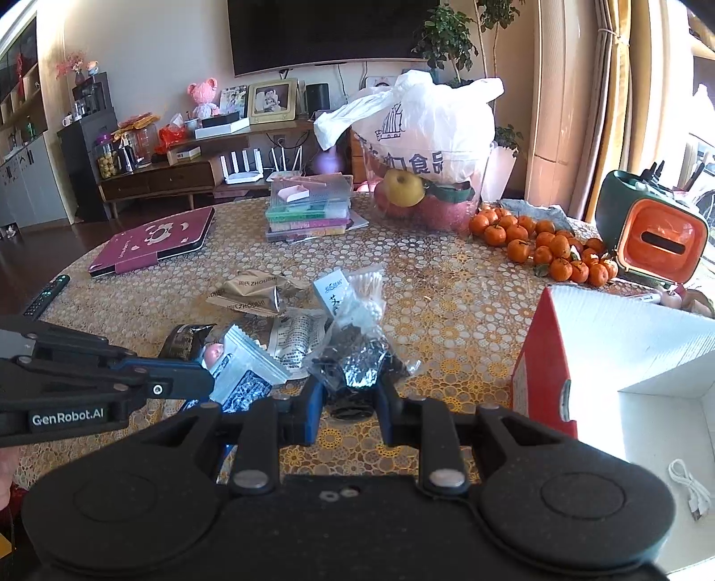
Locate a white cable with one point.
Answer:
[690, 489]

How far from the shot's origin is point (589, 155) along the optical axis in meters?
1.05

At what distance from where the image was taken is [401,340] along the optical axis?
13.38 inches

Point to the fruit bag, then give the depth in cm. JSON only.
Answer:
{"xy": [425, 148], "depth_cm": 40.9}

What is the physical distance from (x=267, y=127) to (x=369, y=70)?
664mm

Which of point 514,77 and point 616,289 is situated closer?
point 616,289

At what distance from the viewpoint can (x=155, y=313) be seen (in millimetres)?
399

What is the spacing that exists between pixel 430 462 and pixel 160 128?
270.6cm

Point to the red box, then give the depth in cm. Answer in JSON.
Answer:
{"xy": [542, 357], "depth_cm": 20.3}

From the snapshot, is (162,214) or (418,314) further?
(162,214)

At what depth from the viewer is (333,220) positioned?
0.51m

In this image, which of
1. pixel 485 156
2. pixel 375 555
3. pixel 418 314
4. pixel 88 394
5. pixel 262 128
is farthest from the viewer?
pixel 262 128

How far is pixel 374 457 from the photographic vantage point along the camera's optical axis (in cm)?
24.1

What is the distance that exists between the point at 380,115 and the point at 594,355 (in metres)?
0.40

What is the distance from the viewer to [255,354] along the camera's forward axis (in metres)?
0.20

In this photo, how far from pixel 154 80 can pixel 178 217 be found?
2064 millimetres

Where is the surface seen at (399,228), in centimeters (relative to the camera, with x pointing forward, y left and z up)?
(53.6, -8.1, 12.7)

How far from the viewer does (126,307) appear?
415 mm

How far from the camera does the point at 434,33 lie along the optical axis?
110.7 centimetres

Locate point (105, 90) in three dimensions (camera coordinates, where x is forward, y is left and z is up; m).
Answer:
(1.692, 1.974, 1.731)
